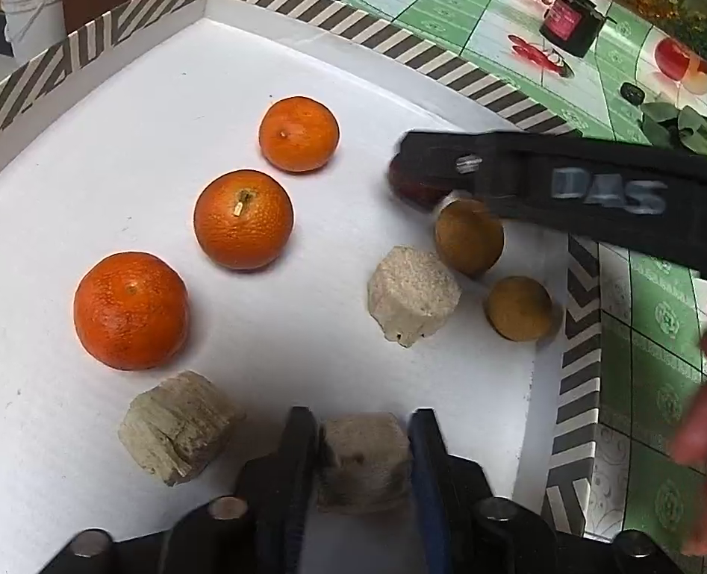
Question: Where along the depth axis is the surface at (511, 440), counting from the camera?
Answer: 5.7 in

Question: Would you say the surface at (532, 177) is behind the surface at (624, 283), depth-wise, from the camera's view? Return a boolean.
Answer: false

Question: What's the straight distance from the surface at (532, 177) over to the surface at (511, 440)?
Answer: 3.9 in

Question: Along the optical axis, what's the offset from the surface at (325, 531) to the surface at (122, 69)?
Answer: 2.7 in

Question: Depth estimate for the surface at (505, 476), please.
Answer: 5.4 in

Question: How far is the surface at (32, 489) from me, looking through this camera?
Answer: 3.7 in

Question: need distance the surface at (32, 489) to the surface at (505, 476)
Answer: 5.7 in

Question: The surface at (325, 531) to the surface at (122, 69), how far?
Answer: 8.3 in

